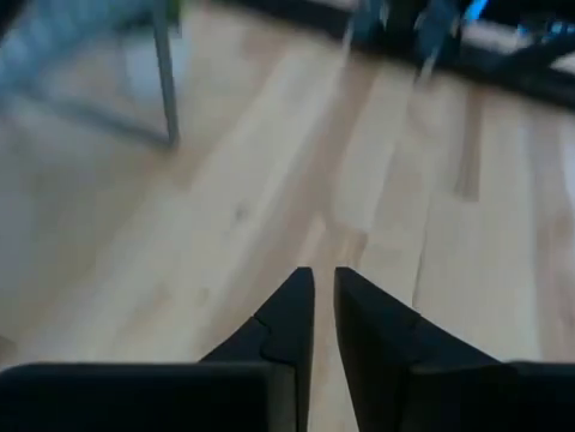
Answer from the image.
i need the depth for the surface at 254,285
274 mm

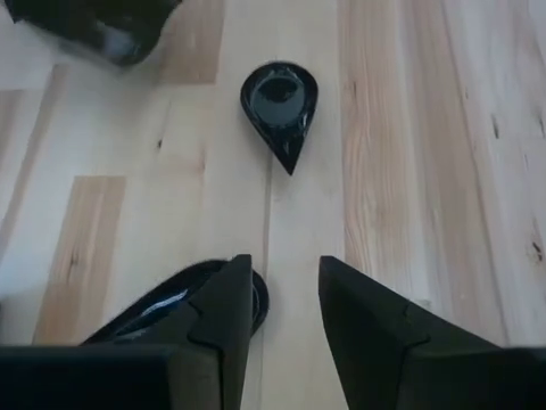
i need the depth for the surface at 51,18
246 mm

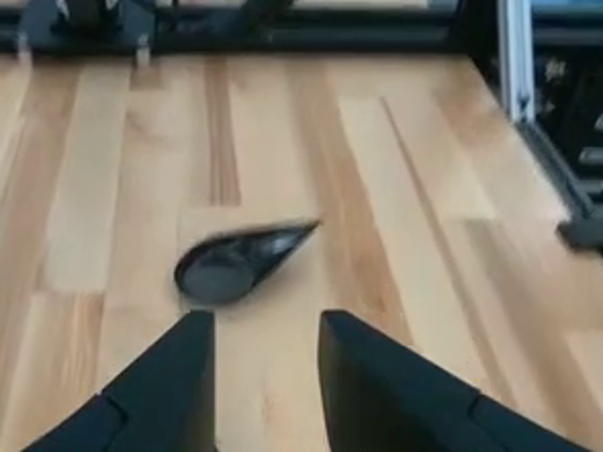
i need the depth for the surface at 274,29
632 mm

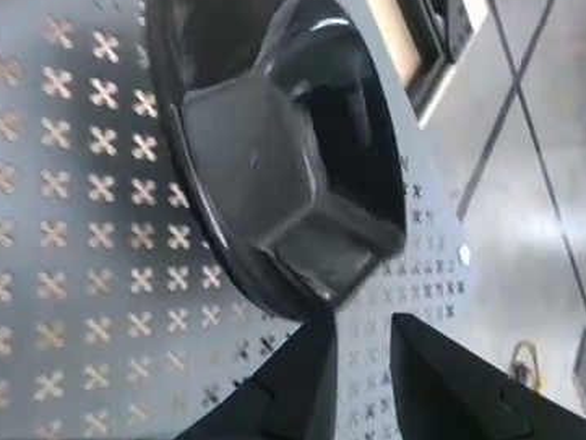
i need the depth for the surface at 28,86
117 mm

